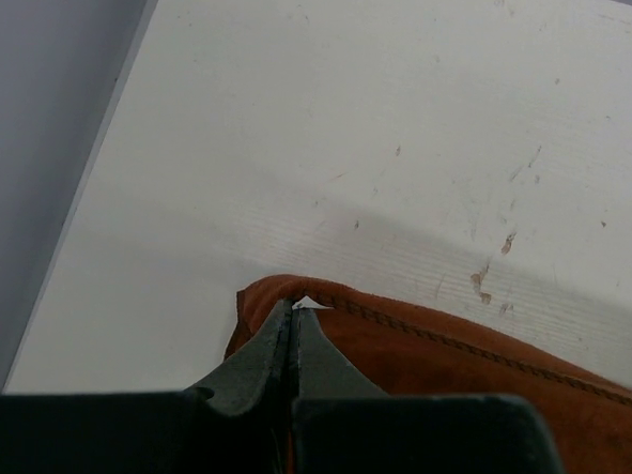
Query: Say the depth of the spot at pixel (478, 1). [mm]
Result: 312 mm
Query: Need depth of the spot at pixel (104, 219) from the camera. [mm]
Result: 311 mm
Query: Would you say the spot at pixel (21, 110) lies more than 400 mm from where the camera is? (Y/N)
Result: N
Query: Report the depth value at the spot at pixel (451, 287). [mm]
Result: 292 mm
